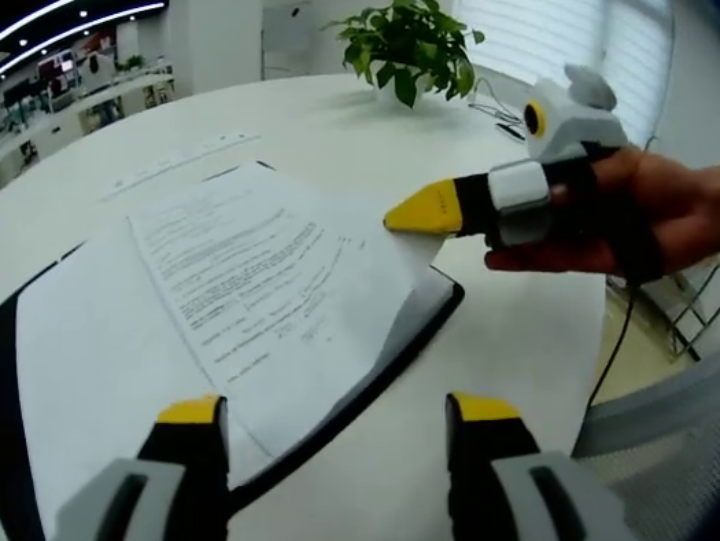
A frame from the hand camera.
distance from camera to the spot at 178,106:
64.2 cm
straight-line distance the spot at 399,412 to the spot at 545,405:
11.9 cm
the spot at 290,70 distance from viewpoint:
272.2 cm
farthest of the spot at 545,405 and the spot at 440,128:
The spot at 440,128
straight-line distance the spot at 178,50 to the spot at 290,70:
136.7 cm
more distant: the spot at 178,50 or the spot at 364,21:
The spot at 178,50
